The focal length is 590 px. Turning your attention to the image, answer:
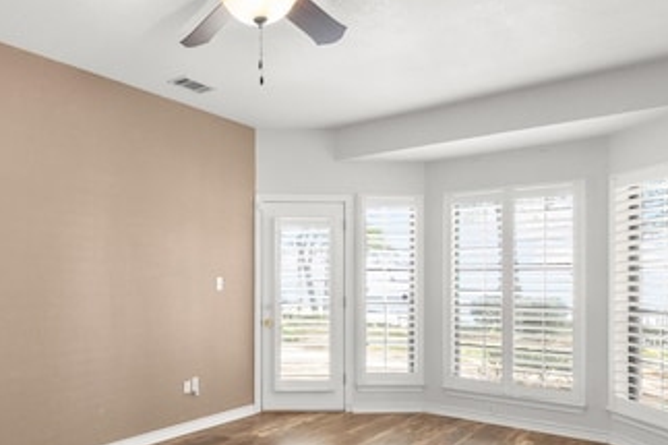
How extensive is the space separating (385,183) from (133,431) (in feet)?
11.0

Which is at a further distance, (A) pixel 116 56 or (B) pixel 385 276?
(B) pixel 385 276

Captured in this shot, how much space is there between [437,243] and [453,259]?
24 centimetres

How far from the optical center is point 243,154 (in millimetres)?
5647

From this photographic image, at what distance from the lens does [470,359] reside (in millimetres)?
5680

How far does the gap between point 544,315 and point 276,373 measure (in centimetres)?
243

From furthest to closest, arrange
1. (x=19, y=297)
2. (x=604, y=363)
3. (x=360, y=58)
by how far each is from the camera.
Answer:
(x=604, y=363) > (x=360, y=58) > (x=19, y=297)

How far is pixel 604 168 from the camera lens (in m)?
5.30

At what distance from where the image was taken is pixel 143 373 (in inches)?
170

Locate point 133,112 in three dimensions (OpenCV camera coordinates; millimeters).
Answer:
(-1578, -849, 4485)

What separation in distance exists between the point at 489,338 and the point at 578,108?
6.85 ft

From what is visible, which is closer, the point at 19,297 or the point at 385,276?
the point at 19,297

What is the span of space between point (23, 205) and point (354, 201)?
323cm

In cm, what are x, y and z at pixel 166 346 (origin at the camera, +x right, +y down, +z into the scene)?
(-138, 102, 456)

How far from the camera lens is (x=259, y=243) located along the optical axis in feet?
18.7

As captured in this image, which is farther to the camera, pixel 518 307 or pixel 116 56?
pixel 518 307

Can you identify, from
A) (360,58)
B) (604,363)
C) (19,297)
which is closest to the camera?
(19,297)

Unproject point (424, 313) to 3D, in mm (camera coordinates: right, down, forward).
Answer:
(841, 914, 5924)

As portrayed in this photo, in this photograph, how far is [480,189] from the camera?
5786mm

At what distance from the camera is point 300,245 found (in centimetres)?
580

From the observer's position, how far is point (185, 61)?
404cm

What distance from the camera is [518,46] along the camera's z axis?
4.13m

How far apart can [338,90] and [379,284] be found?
2011mm
